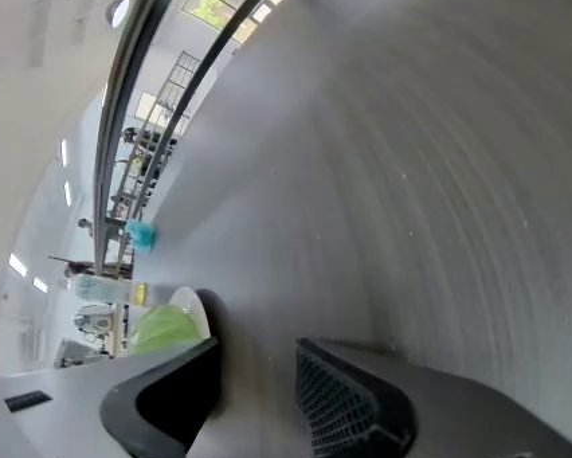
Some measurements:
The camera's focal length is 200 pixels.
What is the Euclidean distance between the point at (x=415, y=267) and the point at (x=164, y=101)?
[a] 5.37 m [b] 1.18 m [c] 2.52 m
a
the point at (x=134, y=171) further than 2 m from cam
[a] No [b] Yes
b
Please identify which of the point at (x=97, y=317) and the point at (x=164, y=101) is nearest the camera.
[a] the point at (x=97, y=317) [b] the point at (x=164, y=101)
a
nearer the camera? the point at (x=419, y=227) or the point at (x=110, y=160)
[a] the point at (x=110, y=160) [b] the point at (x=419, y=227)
b
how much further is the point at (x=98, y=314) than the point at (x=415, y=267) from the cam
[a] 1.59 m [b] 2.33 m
a
